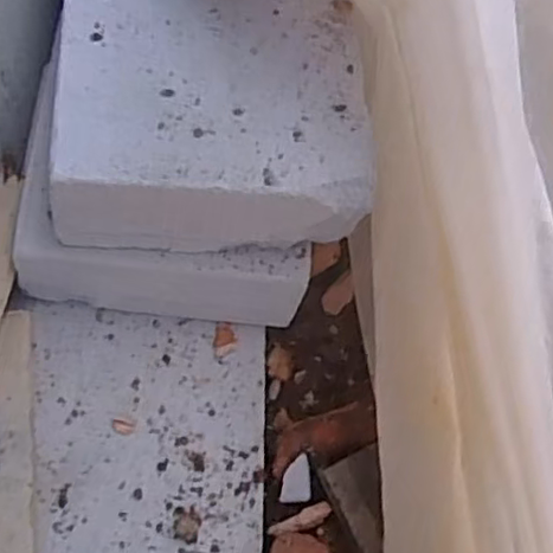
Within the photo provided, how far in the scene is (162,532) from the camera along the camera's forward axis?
0.477 m

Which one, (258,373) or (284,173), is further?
(258,373)

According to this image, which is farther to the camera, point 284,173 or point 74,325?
point 74,325

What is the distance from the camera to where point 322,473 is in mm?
529

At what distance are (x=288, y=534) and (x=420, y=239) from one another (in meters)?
0.220

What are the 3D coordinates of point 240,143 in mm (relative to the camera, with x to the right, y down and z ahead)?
(-22, -81, 451)

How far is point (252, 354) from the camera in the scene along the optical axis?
55.1cm

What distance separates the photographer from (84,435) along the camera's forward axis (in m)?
0.498

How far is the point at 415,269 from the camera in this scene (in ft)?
1.492

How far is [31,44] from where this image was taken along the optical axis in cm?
62.7

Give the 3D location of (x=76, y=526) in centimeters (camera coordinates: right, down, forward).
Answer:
(-12.9, 16.1, 46.9)

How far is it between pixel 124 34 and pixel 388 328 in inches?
9.86

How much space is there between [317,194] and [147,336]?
17.6 cm

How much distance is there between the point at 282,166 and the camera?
451 millimetres

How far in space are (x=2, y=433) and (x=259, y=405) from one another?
17.8 centimetres

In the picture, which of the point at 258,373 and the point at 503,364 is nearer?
the point at 503,364

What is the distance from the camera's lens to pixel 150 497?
0.487 meters

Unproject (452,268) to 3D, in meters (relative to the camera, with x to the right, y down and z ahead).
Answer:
(0.108, -0.005, 0.454)

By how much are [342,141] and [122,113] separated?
0.449ft

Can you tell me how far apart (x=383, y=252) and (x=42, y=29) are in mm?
390

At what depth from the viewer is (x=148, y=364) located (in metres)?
0.530
